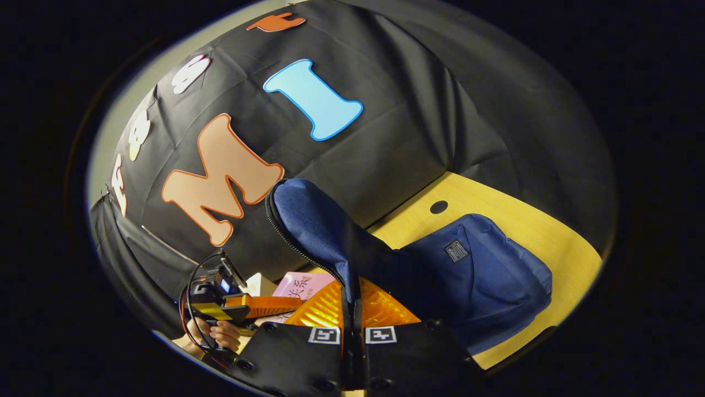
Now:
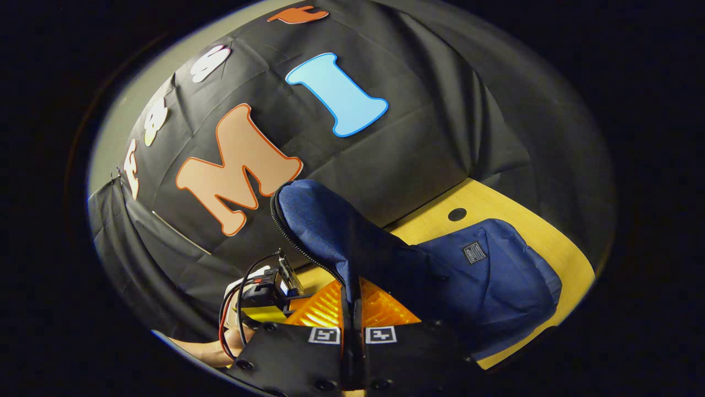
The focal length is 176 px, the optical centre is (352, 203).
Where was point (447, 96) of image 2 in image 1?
[420, 94]
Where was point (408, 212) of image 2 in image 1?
[391, 209]
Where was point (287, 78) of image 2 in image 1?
[265, 86]
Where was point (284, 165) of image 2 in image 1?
[266, 172]
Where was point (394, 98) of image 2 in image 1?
[368, 100]
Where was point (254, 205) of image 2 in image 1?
[240, 214]
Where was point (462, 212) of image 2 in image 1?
[444, 204]
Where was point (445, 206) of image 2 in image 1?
[427, 200]
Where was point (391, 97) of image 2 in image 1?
[365, 99]
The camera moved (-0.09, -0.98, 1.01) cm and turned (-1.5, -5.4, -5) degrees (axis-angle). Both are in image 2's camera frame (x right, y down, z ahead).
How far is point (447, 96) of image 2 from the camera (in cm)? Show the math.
Same point in image 1: (420, 94)
Lens distortion: too large to triangulate
Depth by eye ≈ 35.5 cm
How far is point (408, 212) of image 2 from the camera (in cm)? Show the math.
Same point in image 1: (391, 209)
Lens distortion: small
Corrected for the turn = (391, 209) rotated by (1.5, 5.4, 5) degrees = (408, 209)
Parallax in y = 209 - 212 = -3 px, too small to triangulate
Depth by eye ≈ 51.8 cm
